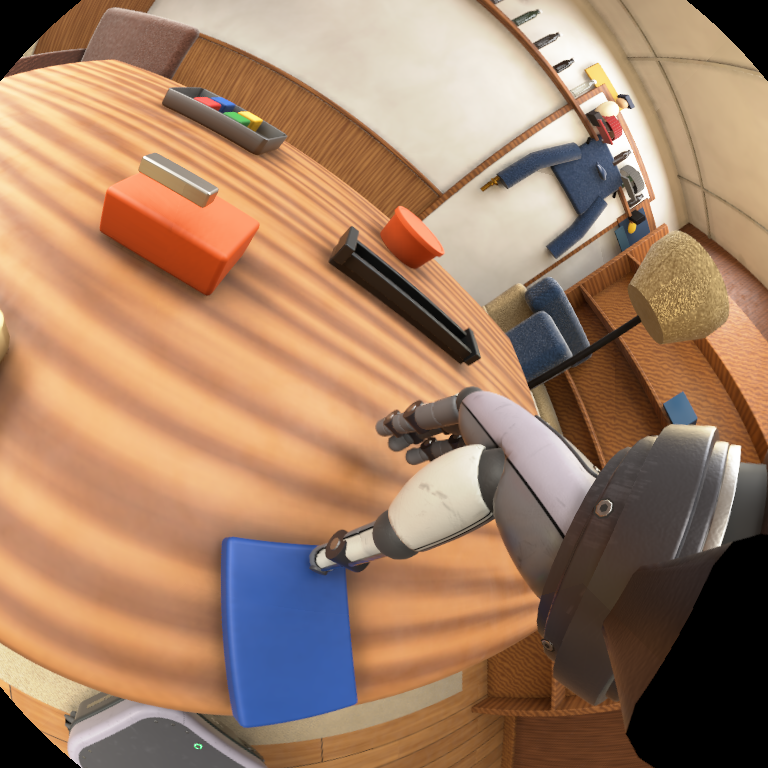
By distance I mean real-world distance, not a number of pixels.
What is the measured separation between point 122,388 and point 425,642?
0.744 feet

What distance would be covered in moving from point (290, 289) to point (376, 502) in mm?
171

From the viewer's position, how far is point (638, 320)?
2.409 ft

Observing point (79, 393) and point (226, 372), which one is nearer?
point (79, 393)

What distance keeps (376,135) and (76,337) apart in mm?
1812

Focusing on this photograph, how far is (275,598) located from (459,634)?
0.156 metres

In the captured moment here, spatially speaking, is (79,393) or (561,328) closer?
(79,393)

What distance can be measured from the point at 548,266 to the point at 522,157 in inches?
33.12

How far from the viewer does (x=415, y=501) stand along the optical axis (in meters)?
0.080

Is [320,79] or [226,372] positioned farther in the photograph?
[320,79]

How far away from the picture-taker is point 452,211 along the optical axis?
5.200 feet

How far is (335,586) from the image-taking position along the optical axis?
115mm

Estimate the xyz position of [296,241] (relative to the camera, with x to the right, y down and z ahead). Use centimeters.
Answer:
(-8.6, -14.0, 25.7)

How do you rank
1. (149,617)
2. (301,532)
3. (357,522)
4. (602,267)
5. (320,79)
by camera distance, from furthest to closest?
(602,267) > (320,79) > (357,522) > (301,532) > (149,617)

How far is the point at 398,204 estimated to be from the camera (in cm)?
160.8

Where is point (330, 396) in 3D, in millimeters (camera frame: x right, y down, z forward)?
(-36, 8, 195)

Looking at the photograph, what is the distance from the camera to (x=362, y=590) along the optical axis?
136 millimetres

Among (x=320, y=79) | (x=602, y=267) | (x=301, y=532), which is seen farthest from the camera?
(x=602, y=267)

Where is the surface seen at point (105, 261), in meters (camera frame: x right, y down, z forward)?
(-0.164, -0.072, 0.107)

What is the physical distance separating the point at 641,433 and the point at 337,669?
1735 mm

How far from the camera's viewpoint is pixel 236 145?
0.271 metres

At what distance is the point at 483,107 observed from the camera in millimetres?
1077

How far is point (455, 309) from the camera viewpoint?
20.17 inches
